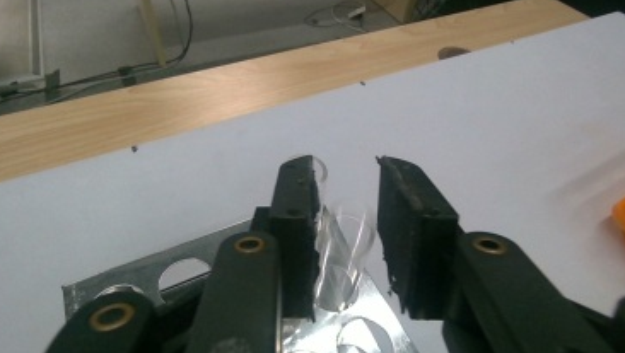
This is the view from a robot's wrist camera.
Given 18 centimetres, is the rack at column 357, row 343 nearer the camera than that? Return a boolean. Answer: True
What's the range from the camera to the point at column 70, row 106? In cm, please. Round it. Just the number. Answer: 32
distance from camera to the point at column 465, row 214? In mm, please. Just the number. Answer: 252
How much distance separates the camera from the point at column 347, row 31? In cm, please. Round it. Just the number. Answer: 175
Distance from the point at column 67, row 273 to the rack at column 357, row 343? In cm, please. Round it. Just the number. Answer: 17
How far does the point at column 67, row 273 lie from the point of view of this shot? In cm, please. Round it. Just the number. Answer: 20
